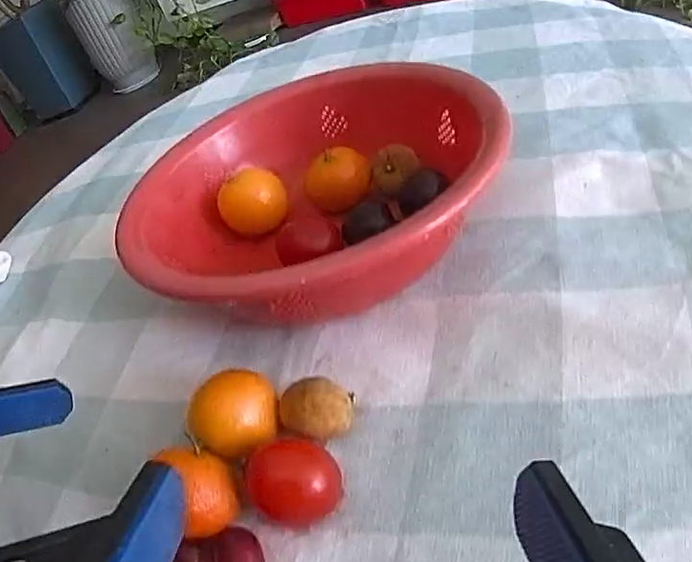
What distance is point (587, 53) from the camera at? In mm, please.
392 mm
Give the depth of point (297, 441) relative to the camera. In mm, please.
202 mm
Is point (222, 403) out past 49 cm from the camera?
no
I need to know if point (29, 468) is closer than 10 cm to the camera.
no
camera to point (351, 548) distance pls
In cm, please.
19 cm
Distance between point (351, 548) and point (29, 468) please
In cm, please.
18 cm
